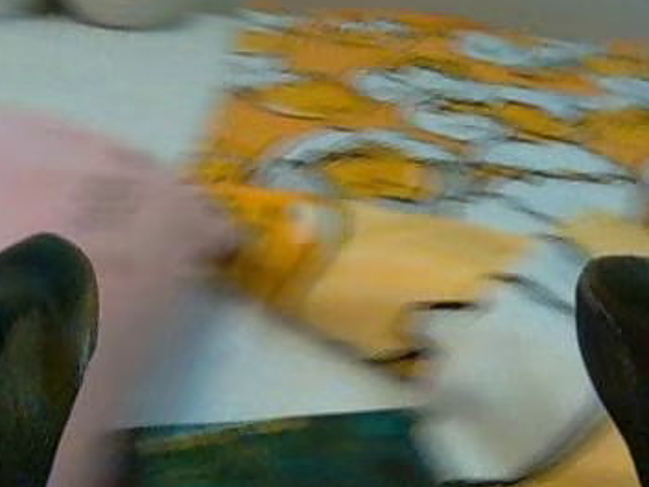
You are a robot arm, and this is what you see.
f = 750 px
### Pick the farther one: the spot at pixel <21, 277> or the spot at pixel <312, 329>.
the spot at pixel <312, 329>

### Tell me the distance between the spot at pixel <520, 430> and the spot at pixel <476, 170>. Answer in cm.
approximately 39.2 centimetres

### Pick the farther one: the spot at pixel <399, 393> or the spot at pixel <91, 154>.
the spot at pixel <399, 393>

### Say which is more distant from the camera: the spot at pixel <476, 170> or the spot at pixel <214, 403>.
the spot at pixel <476, 170>

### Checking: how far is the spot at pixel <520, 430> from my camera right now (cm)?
approximately 33.2 centimetres

